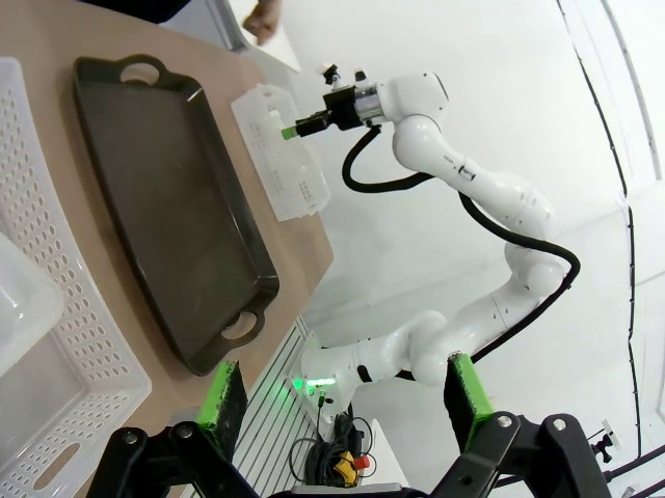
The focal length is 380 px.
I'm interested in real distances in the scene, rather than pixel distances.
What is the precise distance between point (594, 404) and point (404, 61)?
82.44 inches

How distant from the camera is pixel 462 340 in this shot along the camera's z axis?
0.826 meters

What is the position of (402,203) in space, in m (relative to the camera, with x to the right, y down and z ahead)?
(0.305, -0.218, 1.604)

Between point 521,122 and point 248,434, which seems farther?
point 521,122

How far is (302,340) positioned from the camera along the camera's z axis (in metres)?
1.034

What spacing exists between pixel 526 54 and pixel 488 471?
5.438 feet

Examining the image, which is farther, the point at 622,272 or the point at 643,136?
the point at 622,272

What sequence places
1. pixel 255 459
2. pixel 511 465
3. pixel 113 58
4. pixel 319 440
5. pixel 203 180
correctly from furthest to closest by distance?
pixel 319 440 → pixel 255 459 → pixel 203 180 → pixel 113 58 → pixel 511 465

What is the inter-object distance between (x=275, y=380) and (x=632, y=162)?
1708mm

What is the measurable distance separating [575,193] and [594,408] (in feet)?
4.269

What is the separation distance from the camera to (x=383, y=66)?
4.589 feet

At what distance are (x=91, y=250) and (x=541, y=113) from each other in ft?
5.309

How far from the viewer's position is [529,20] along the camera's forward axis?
1193mm

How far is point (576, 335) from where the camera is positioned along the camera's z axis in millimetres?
1610

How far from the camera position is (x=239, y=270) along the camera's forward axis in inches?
22.65

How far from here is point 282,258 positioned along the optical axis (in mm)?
739

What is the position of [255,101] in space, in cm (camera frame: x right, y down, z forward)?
(-14.9, -29.7, 68.0)

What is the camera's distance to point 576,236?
1.476 m

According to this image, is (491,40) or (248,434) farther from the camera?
(491,40)

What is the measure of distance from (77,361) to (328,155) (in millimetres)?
1428

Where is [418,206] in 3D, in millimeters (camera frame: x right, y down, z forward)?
(372, -205, 1596)

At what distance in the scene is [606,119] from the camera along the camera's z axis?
126.3cm

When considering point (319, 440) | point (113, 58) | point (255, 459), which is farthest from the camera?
point (319, 440)
